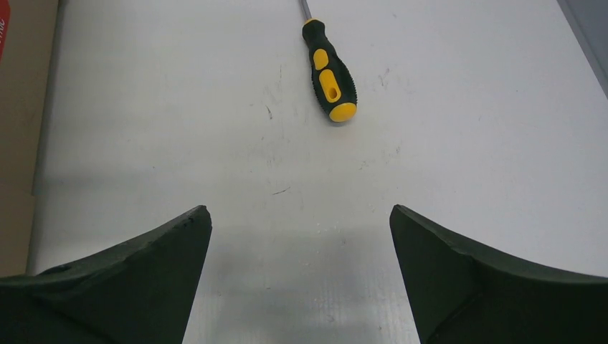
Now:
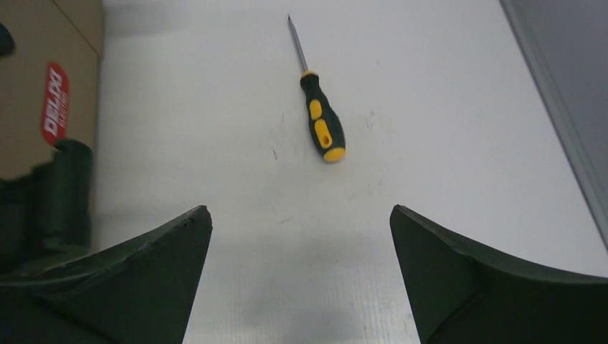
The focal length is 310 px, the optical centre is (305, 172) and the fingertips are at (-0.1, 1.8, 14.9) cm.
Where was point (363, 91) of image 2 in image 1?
[378, 45]
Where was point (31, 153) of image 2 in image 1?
out of view
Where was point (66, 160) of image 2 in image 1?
out of view
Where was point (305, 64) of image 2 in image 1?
[308, 10]
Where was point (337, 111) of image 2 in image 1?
[346, 63]
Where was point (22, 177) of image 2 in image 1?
out of view
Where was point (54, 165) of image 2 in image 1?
out of view
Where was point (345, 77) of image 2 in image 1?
[356, 30]
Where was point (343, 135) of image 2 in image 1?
[354, 88]
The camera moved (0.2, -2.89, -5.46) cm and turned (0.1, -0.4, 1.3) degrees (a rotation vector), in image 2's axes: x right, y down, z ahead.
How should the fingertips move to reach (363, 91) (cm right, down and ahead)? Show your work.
Same point in image 1: (378, 45)
Lens distortion: small
Corrected for the turn = (378, 45) rotated by (-0.1, 0.4, -1.3) degrees = (377, 44)
Disparity in y = 44 - 91 = -47 px
Pixels from centre = 44 - 172 = -128 px
Depth = (focal length × move down - pixels from centre × move ahead) / disparity = (310 × (-2.89) - (-128) × (-5.46)) / (-47) = (-895.9 - 698.88) / (-47) = -1594.78 / (-47) = 33.9 cm
Right of the camera = (x - centre x) × depth / focal length = (363 - 305) × 33.9 / 310 = 6.3 cm
Down from the camera = (y - centre y) × depth / focal length = (91 - 172) × 33.9 / 310 = -8.9 cm
From the fingertips = (right, down, depth) - fingertips = (6.3, -8.9, 33.9) - (-0.1, 1.8, 14.9) = (6.4, -10.7, 19.0) cm
Would the fingertips close on that exact spot? no
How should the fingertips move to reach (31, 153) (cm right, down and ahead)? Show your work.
Same point in image 1: out of view, so can't triangulate
Depth by eye ≈ 21.1 cm
Right of the camera ≈ -18.9 cm
Down from the camera ≈ -1.3 cm
From the fingertips = (right, down, depth) - fingertips = (-18.9, -1.3, 21.1) - (-0.1, 1.8, 14.9) = (-18.8, -3.1, 6.2) cm
Would the fingertips close on that exact spot? no
